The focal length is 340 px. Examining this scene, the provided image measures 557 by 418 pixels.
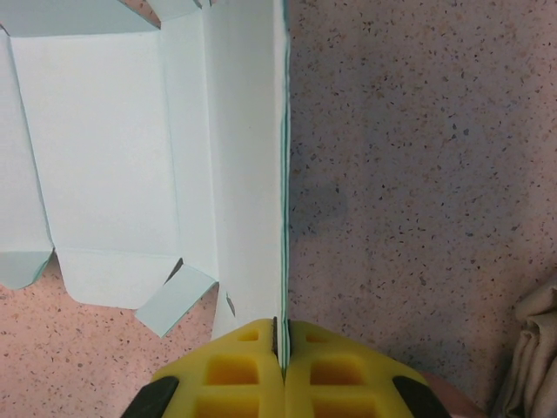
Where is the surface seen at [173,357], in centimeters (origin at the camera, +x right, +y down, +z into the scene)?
(-8.1, 11.1, 26.0)

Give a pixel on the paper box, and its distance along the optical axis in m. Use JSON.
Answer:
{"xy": [113, 131], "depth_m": 0.213}

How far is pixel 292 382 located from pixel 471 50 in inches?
9.72

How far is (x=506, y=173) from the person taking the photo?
0.235m

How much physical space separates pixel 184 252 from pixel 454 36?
22.9cm

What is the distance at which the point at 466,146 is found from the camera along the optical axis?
23.3 cm

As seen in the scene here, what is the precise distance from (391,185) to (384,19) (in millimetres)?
110

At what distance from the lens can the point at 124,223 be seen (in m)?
0.229

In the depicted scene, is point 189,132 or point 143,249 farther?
point 143,249

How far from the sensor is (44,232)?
0.232m

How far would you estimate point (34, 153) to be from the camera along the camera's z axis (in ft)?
0.717

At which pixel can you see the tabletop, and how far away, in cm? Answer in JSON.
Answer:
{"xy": [418, 174], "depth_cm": 23.6}

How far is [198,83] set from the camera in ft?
0.654

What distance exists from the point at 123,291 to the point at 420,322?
21.9 centimetres

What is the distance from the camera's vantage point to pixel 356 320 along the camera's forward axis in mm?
253

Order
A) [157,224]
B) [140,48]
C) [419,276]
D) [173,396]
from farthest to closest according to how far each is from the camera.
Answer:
[419,276] → [157,224] → [140,48] → [173,396]

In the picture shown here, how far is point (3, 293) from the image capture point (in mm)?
253

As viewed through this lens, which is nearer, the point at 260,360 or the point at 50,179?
the point at 260,360

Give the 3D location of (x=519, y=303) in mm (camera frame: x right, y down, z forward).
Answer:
(168, 64, 236)
